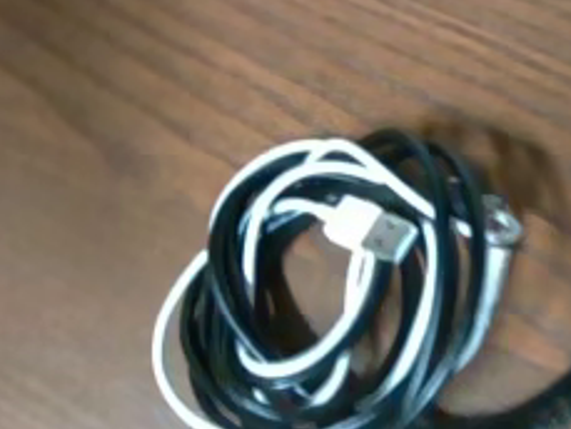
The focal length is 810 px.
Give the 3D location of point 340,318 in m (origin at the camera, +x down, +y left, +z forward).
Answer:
(0.030, -0.016, 0.233)

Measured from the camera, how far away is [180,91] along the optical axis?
0.29 meters

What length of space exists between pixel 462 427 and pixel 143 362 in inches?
4.16

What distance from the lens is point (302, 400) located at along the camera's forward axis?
22.9 cm

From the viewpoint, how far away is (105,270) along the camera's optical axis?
282 millimetres

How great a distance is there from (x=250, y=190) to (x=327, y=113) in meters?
0.04

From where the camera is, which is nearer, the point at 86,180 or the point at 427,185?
the point at 427,185

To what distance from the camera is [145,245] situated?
279 millimetres

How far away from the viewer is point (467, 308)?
0.22 m

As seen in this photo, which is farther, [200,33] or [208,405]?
[200,33]

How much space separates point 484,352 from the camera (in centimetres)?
23.6

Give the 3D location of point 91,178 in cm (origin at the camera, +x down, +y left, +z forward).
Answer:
(-1.2, 6.4, 29.2)

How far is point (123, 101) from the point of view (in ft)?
0.97

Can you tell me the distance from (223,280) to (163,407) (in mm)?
51

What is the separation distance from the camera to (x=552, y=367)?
0.23 metres

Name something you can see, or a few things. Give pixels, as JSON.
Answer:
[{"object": "cables", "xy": [342, 322]}]

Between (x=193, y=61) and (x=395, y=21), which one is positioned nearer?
(x=395, y=21)

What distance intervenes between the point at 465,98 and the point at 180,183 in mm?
98
